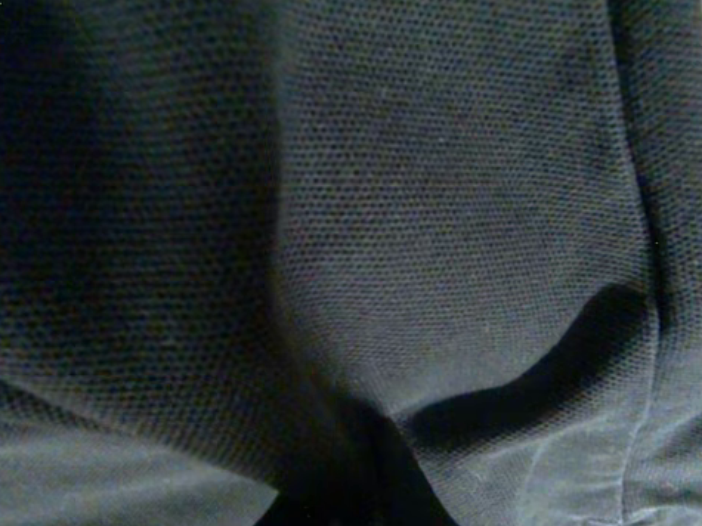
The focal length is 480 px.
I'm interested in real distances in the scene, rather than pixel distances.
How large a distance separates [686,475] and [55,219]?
15.7 centimetres

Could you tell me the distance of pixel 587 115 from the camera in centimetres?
7.6

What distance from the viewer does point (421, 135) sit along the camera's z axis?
7.2 centimetres

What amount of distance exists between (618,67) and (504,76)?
0.019m

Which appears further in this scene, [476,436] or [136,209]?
[476,436]

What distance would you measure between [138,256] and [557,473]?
11.5 centimetres

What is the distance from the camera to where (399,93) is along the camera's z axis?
0.069 m

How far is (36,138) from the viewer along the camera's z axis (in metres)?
0.061

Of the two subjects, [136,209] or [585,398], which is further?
[585,398]

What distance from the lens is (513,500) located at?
127 millimetres

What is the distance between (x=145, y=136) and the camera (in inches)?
2.47

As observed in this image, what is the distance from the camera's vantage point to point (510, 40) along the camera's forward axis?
0.069 metres

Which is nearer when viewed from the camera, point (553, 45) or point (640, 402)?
point (553, 45)

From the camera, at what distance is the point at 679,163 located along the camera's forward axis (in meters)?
0.079

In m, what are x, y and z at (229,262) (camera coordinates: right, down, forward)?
(-0.017, 0.000, 0.069)

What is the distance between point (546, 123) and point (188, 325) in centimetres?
6.4

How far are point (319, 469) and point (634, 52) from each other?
78 mm

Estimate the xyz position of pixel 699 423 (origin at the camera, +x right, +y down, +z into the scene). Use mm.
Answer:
(87, 40, 118)

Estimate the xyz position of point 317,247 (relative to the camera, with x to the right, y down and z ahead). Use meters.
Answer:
(-0.005, -0.002, 0.074)

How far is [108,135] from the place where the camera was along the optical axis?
0.206ft

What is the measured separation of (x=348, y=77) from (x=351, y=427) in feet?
0.191
